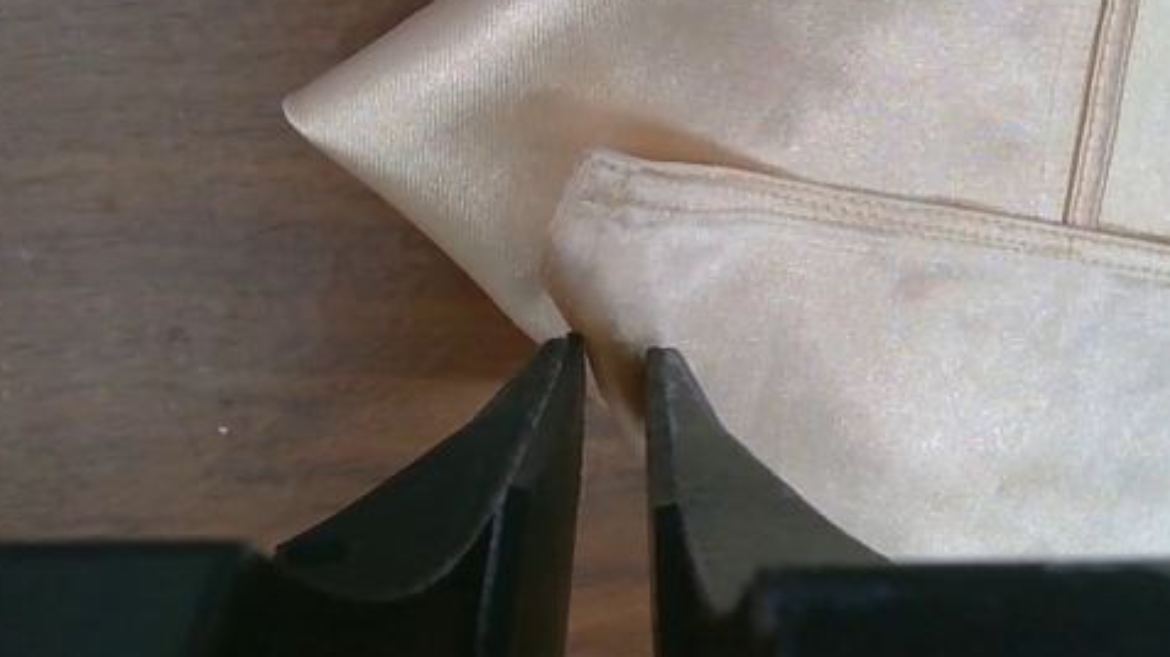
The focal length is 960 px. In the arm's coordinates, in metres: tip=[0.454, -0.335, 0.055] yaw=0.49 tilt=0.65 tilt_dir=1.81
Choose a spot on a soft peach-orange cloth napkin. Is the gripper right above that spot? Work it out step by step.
Soft peach-orange cloth napkin: pixel (989, 47)
Going straight down, the gripper lands at: (594, 318)
Error right in the image ≈ 0.076 m
Error up in the image ≈ 0.047 m
Image right, in the arm's axes = (cos(yaw), sin(yaw)) = (cos(0.49), sin(0.49)) = (0.882, 0.471)
Image up, in the arm's axes = (-sin(yaw), cos(yaw)) = (-0.471, 0.882)
Move = error right × image right + error up × image up = 0.076 × (0.882, 0.471) + 0.047 × (-0.471, 0.882) = (0.045, 0.077) m
New position = tip + move = (0.454, -0.335) + (0.045, 0.077) = (0.499, -0.258) m
Distance to move = √(0.045² + 0.077²) = 0.089 m
Lined up (within 0.02 m)? 0.089 ≥ 0.02, so no
